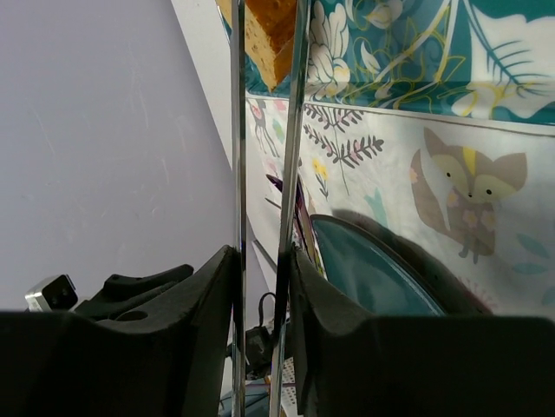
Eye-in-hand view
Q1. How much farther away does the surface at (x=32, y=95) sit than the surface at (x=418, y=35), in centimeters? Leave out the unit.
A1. 48.8

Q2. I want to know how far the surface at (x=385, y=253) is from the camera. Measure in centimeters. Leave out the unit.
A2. 20.4

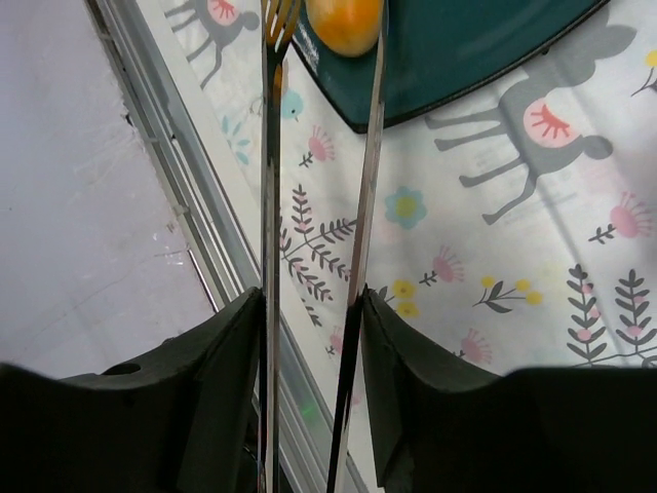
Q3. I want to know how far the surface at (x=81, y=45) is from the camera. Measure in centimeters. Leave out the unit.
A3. 34.1

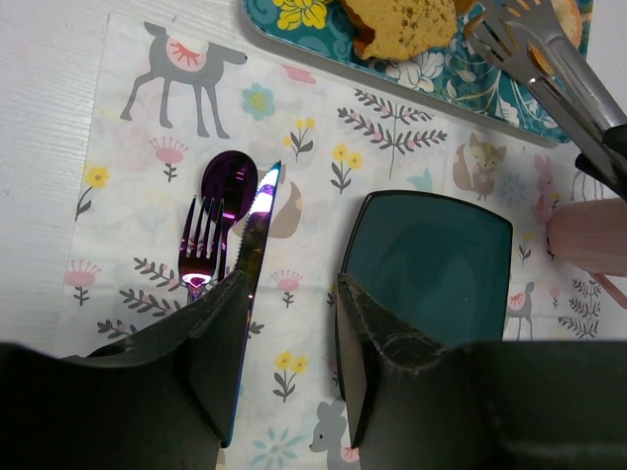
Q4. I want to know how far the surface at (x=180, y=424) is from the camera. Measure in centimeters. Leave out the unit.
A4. 7.0

